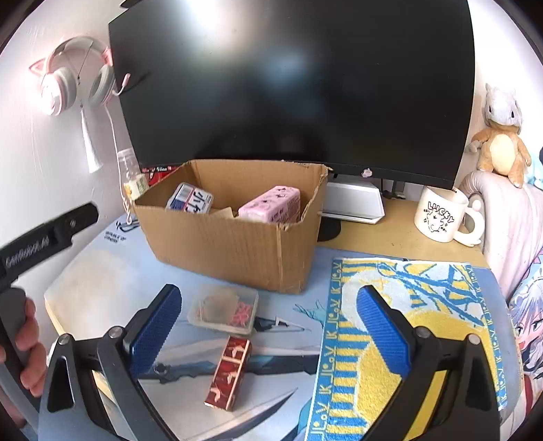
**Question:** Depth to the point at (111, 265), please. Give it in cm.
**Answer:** 28.9 centimeters.

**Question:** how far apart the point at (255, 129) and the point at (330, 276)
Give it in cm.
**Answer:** 23.4 centimeters.

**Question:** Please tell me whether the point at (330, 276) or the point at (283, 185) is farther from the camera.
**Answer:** The point at (283, 185).

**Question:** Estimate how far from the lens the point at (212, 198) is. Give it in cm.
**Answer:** 30.1 centimeters.

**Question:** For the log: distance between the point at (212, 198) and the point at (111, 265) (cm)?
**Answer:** 22.1 centimeters.

